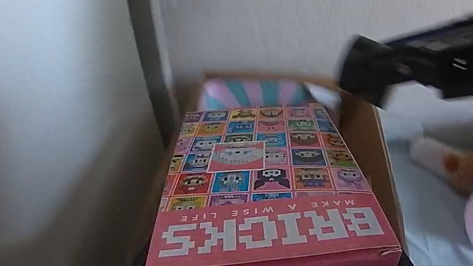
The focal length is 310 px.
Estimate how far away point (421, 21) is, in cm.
25.7
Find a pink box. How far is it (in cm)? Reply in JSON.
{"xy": [255, 241], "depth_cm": 9.2}
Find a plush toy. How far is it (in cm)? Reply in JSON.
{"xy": [464, 170], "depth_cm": 34.3}
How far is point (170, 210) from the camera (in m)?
0.104
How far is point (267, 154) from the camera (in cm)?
13.0
